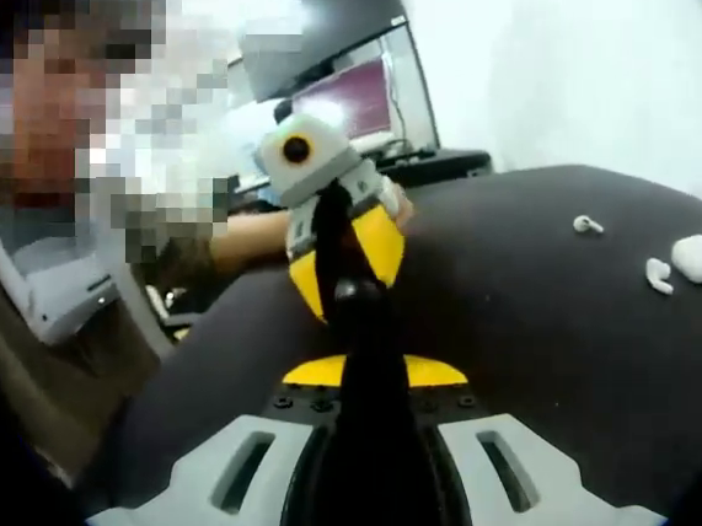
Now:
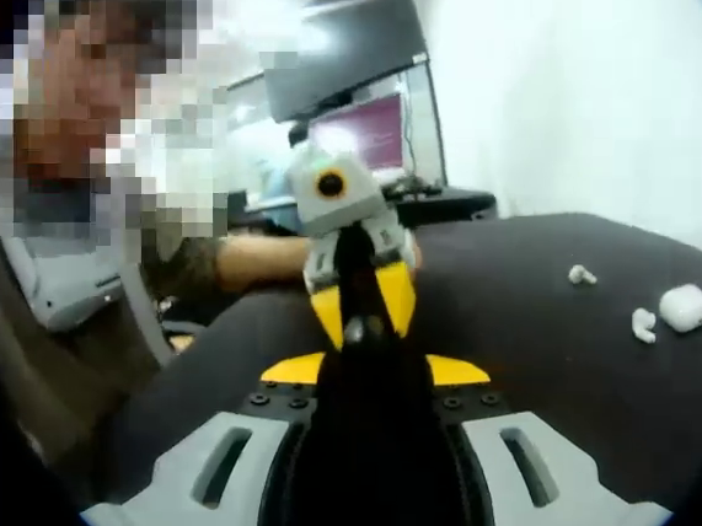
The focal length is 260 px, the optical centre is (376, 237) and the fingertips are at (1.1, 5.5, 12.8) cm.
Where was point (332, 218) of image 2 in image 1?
[307, 183]
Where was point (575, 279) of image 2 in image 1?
[581, 228]
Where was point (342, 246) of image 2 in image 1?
[319, 210]
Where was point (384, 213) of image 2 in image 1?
[359, 164]
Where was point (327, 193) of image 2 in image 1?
[296, 159]
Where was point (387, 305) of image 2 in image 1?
[367, 254]
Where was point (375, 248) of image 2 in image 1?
[352, 200]
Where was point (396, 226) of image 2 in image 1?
[372, 174]
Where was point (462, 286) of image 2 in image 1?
[460, 246]
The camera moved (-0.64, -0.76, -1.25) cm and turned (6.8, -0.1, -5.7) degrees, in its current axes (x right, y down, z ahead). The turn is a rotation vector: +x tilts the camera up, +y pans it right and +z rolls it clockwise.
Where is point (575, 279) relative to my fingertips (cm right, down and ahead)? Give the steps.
Match in image 1: (581, 228)
Lens distortion: too large to triangulate
Depth by eye: about 20.3 cm
Right of the camera: about 20.2 cm
Down from the camera: about 4.3 cm
From the fingertips = (right, down, depth) - fingertips = (20.2, 4.3, 20.3) - (1.1, 5.5, 12.8) = (19.1, -1.2, 7.5) cm
Is that point where the fingertips would close? no
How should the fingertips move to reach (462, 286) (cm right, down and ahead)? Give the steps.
Match in image 1: (460, 246)
Lens distortion: small
With the camera's turn undone = (460, 246) rotated by (-6.8, 0.1, 5.7) degrees = (459, 286)
Parallax in x = 459 - 462 = -3 px, too small to triangulate
Depth by eye: about 25.6 cm
Right of the camera: about 9.0 cm
Down from the camera: about 5.2 cm
From the fingertips = (right, down, depth) - fingertips = (9.0, 5.2, 25.6) - (1.1, 5.5, 12.8) = (7.9, -0.3, 12.8) cm
Is that point where the fingertips would close? no
